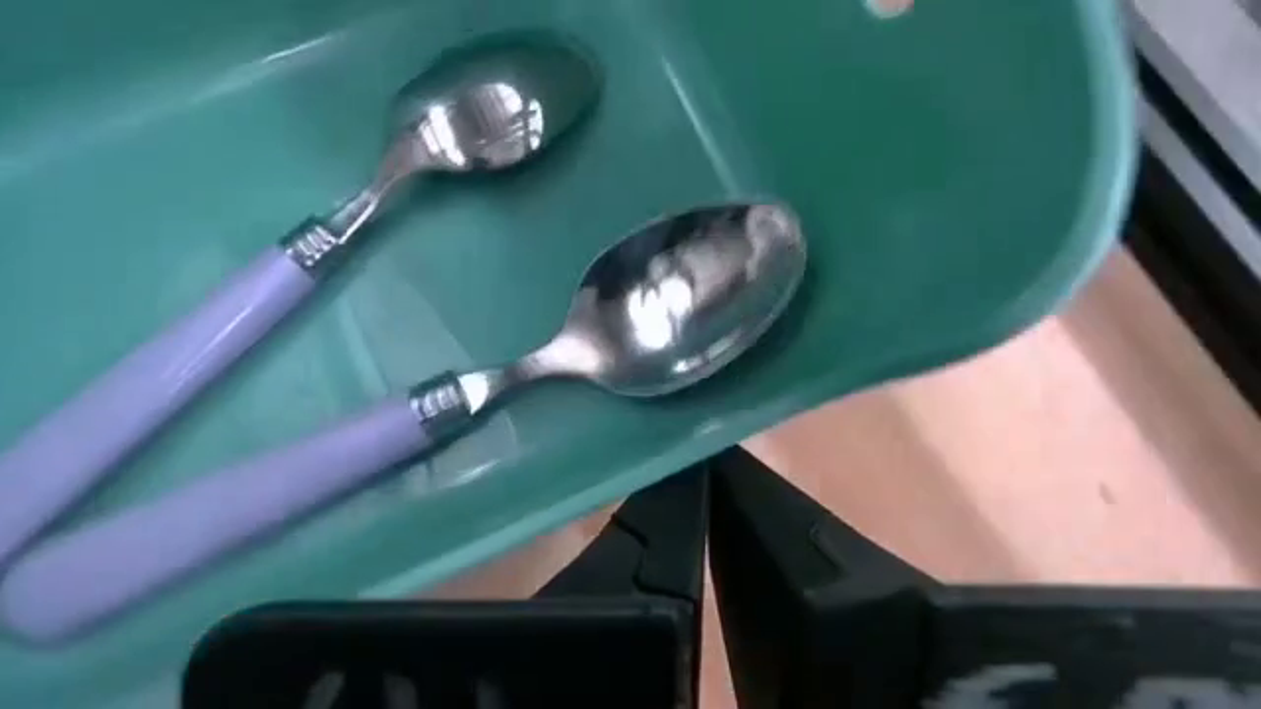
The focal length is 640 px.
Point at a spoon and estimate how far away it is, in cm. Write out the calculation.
Position in the image: (684, 292)
Edge pixels: (38, 639), (800, 235)
Span in pixels = √((800 − 38)² + (639 − 235)²) = 862 px
Actual span ≈ 16.0 cm
Depth = focal length × actual span ÷ span in pixels = 640 × 16.0 ÷ 862 = 11.9 cm
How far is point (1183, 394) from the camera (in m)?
0.140
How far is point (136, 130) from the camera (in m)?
0.140
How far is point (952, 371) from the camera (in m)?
0.141
